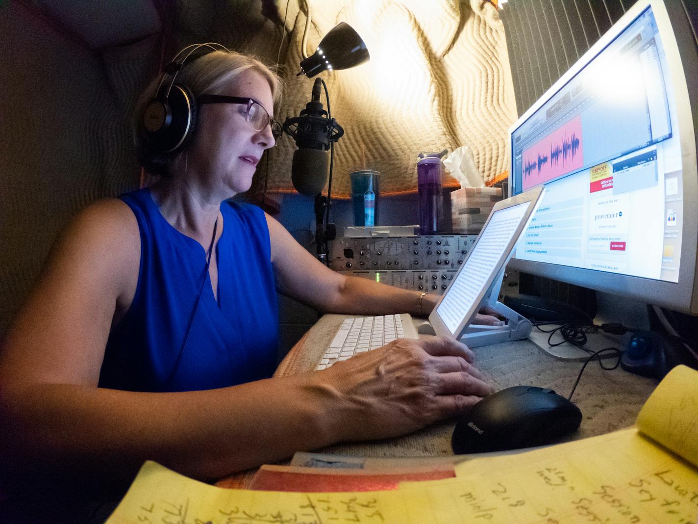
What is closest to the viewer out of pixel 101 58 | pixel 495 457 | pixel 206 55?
pixel 495 457

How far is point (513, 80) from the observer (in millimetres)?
1366

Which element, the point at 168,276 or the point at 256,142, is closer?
the point at 168,276

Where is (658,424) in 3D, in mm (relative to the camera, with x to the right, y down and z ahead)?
(256, 134, 289)

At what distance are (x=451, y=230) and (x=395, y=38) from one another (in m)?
0.90

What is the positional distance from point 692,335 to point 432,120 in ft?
3.87

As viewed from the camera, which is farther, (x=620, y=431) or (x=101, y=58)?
(x=101, y=58)

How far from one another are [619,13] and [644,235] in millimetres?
723

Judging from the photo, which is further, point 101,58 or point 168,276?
point 101,58

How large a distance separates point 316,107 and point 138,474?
113cm

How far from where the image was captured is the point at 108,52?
1656mm

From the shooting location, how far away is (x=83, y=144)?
162cm

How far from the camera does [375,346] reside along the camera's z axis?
0.62 metres

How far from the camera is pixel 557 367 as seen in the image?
0.56m

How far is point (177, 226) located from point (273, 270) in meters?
0.35

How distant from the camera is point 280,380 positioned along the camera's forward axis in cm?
39

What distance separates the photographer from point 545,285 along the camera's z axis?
1.08 meters

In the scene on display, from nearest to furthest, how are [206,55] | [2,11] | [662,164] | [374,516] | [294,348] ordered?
1. [374,516]
2. [662,164]
3. [294,348]
4. [206,55]
5. [2,11]

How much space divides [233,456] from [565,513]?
0.26m

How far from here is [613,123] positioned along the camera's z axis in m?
0.56

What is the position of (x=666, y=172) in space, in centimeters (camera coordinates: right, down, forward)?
(42, -12, 46)

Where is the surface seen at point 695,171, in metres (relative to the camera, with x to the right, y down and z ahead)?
(0.41, -0.11, 0.41)

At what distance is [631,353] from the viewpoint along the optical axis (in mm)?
534
